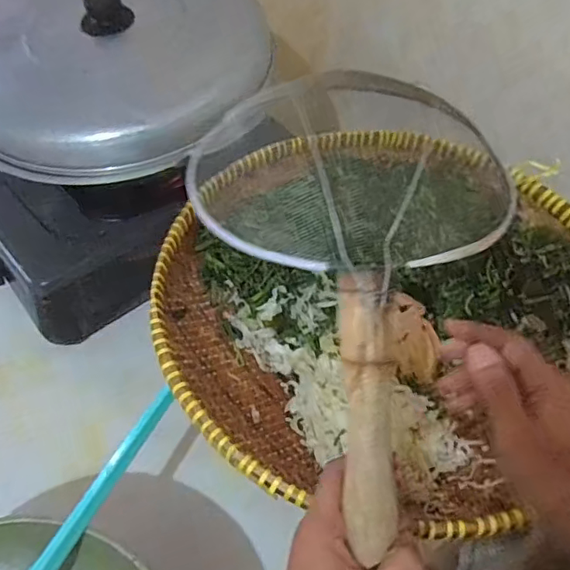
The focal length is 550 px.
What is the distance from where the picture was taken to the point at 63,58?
0.57 meters

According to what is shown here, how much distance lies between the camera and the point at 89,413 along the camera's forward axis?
0.69 meters

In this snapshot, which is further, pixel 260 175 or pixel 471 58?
pixel 471 58

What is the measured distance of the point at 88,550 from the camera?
0.46 metres

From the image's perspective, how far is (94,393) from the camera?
69.7 cm

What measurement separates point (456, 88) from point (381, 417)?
0.63 m

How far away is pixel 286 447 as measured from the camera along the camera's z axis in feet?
1.59

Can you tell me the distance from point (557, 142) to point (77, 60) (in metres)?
0.60

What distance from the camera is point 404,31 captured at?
2.696ft

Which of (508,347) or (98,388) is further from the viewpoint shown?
(98,388)

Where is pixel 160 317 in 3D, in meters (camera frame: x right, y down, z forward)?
(-0.109, 0.029, 0.482)

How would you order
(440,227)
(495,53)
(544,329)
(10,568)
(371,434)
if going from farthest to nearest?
1. (495,53)
2. (440,227)
3. (544,329)
4. (10,568)
5. (371,434)

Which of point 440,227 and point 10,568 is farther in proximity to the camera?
point 440,227

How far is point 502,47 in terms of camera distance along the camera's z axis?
71.9 cm

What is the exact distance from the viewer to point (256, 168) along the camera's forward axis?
0.62m

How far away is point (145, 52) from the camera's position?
0.60 metres

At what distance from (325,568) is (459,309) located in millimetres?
359

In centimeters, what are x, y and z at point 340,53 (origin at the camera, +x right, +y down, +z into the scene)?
(9.4, -39.4, 93.7)

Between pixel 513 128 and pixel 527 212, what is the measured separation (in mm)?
197

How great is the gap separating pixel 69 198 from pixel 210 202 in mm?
214

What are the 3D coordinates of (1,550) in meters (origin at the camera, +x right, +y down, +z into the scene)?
(-0.248, 0.232, 0.477)

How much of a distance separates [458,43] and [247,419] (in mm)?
590

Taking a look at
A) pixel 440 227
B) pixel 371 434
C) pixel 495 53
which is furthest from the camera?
pixel 495 53
